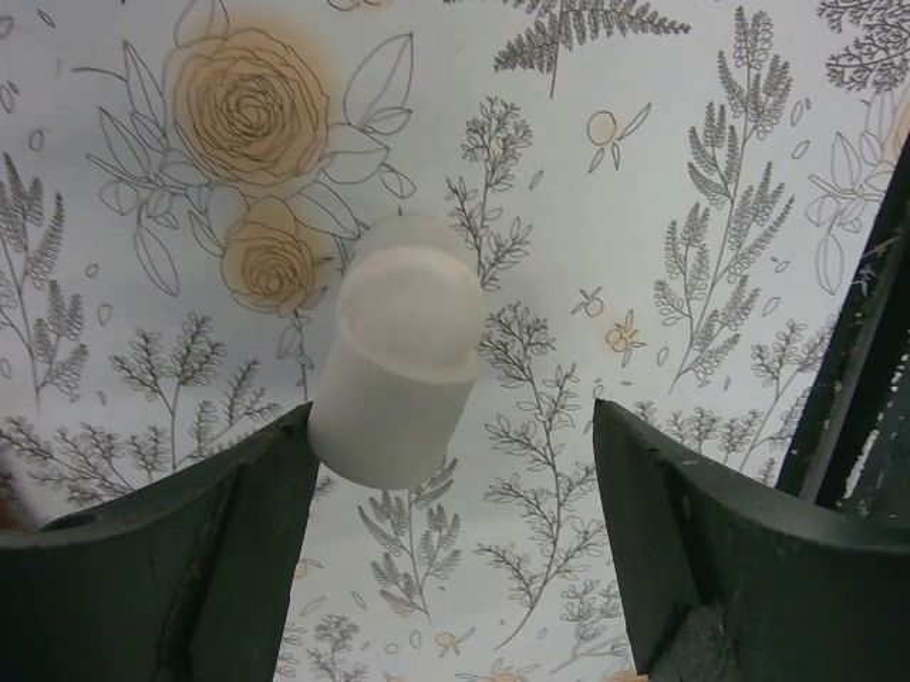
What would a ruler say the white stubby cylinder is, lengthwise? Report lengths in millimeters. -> 67 mm
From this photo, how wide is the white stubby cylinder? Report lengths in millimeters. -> 33 mm
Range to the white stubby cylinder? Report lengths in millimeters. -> 117 mm
